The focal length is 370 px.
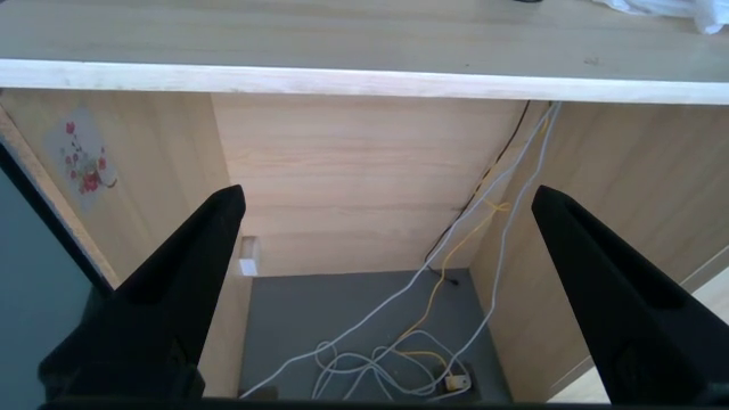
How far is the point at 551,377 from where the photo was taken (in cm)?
90.8

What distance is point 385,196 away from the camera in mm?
1028

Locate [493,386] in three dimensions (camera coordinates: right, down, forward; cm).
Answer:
(35.5, 47.7, 108.8)

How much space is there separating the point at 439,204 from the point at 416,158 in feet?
0.619

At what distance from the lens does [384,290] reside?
122.6 centimetres

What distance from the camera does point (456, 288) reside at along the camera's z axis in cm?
125.3

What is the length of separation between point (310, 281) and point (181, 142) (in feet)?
2.330

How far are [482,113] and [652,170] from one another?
1.162 feet

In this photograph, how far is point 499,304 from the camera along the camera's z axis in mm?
1123

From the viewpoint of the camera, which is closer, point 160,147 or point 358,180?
point 160,147

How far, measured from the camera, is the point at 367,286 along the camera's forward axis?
123.3 centimetres

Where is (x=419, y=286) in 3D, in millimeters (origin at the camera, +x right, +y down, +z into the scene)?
(168, 224, 1248)

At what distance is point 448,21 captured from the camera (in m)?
0.346

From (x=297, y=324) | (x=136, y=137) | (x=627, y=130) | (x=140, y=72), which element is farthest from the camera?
(x=297, y=324)

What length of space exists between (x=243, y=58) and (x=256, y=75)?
0.061 feet

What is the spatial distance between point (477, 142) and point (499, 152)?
2.83 inches

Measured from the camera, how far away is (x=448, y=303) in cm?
122.0

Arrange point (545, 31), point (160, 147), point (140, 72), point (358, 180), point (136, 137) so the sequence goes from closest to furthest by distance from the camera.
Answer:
point (140, 72)
point (545, 31)
point (136, 137)
point (160, 147)
point (358, 180)

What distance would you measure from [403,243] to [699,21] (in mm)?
872

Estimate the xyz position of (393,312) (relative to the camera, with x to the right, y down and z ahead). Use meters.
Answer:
(0.079, 0.293, 1.185)

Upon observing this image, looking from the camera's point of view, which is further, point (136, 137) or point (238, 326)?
point (238, 326)

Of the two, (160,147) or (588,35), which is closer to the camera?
(588,35)

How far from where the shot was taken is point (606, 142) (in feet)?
2.370
